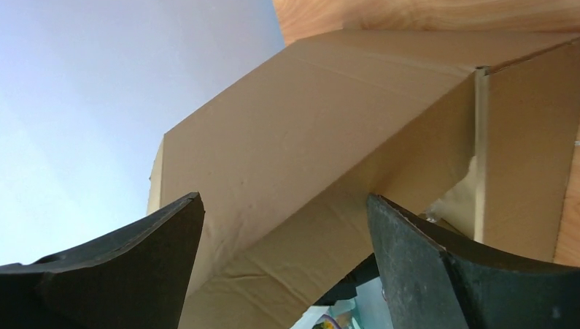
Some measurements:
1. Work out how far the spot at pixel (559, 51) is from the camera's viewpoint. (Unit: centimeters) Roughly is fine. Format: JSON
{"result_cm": 14}
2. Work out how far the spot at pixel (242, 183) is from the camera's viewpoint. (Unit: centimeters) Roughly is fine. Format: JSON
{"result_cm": 17}
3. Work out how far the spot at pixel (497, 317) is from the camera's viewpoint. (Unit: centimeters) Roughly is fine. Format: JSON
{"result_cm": 6}
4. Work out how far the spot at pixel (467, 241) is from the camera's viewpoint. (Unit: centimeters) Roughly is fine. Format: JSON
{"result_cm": 9}
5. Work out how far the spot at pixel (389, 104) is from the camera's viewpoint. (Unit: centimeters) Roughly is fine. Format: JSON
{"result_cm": 15}
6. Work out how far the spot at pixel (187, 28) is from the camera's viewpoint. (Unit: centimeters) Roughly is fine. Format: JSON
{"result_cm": 61}
